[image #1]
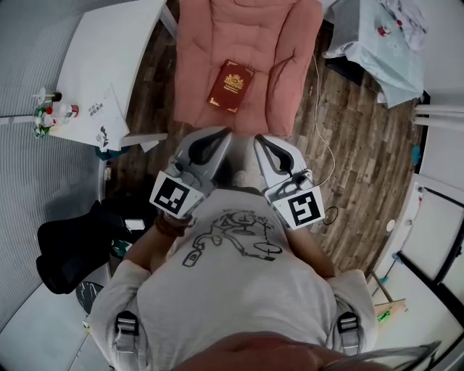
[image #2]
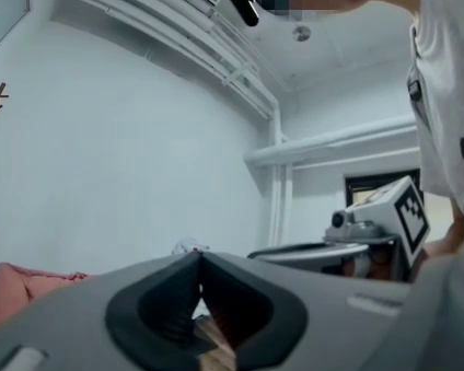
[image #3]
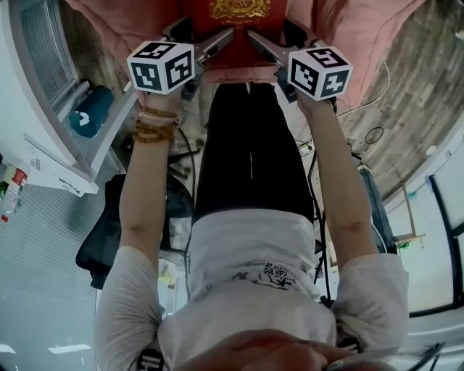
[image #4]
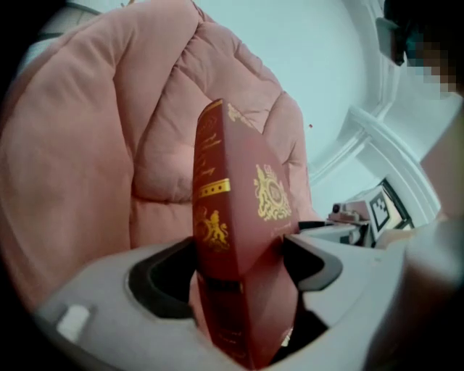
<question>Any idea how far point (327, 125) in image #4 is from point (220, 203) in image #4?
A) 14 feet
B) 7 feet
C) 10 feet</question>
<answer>B) 7 feet</answer>
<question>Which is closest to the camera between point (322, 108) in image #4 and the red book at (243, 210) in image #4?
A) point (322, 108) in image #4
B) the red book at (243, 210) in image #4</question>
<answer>B) the red book at (243, 210) in image #4</answer>
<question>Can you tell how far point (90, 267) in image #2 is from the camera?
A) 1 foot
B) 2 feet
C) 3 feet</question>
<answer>C) 3 feet</answer>
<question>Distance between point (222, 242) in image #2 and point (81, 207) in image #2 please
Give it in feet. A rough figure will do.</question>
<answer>5 feet</answer>
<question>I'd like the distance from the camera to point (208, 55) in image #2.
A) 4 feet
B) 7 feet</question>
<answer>A) 4 feet</answer>
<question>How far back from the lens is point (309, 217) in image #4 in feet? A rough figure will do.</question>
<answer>1 foot</answer>
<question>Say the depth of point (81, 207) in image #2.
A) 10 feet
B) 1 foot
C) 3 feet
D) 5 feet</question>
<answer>C) 3 feet</answer>
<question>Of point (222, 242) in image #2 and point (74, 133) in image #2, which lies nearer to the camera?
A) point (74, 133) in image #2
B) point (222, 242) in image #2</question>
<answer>A) point (74, 133) in image #2</answer>
